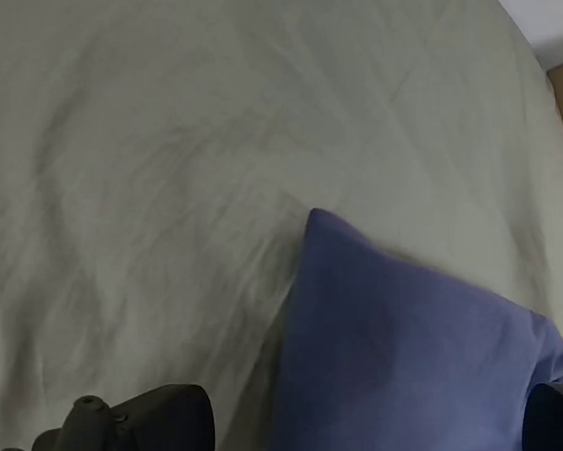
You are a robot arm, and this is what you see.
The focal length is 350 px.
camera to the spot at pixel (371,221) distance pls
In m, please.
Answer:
It's roughly 0.182 m from the lens.
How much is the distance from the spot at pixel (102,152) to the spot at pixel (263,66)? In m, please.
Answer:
Just about 0.095 m.
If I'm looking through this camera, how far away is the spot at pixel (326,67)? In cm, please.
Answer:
I'd say 19.8 cm.
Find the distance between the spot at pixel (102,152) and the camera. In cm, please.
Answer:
It's 12.2 cm away.
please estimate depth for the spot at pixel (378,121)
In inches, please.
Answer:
Estimated at 8.2 in.
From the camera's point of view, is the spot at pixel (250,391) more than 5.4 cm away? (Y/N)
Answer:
Y
